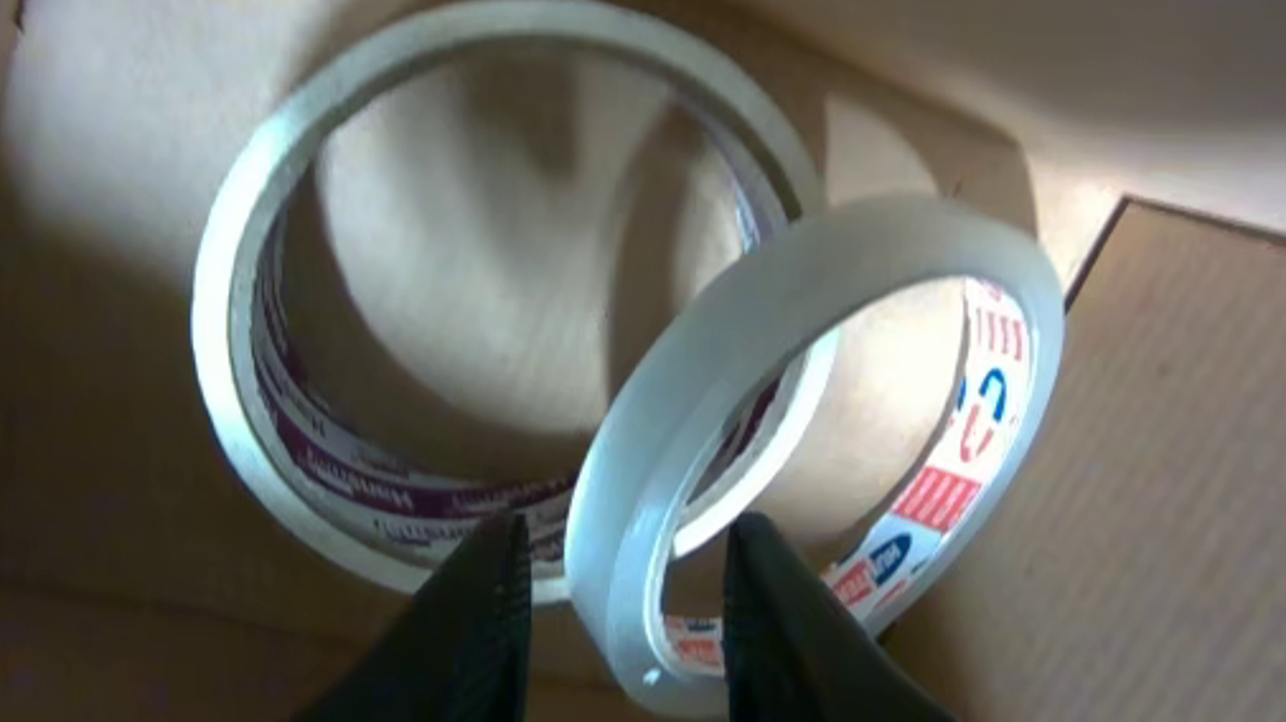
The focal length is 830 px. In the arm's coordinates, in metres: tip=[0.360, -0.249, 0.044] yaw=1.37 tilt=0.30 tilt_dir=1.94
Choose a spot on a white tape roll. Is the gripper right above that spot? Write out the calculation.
White tape roll: pixel (888, 242)
Spot straight below the gripper: (586, 488)
Gap right in the image ≈ 0.039 m
Gap up in the image ≈ 0.032 m
Image right, in the arm's axes = (cos(yaw), sin(yaw)) = (cos(1.37), sin(1.37)) = (0.199, 0.980)
Image up, in the arm's axes = (-sin(yaw), cos(yaw)) = (-0.980, 0.199)
Move = gap right × image right + gap up × image up = 0.039 × (0.199, 0.980) + 0.032 × (-0.980, 0.199) = (-0.024, 0.045) m
Target = tip + move = (0.360, -0.249) + (-0.024, 0.045) = (0.336, -0.204) m
Length of the move = √((-0.024)² + 0.045²) = 0.051 m
Lined up (within 0.02 m)? 0.051 ≥ 0.02, so no
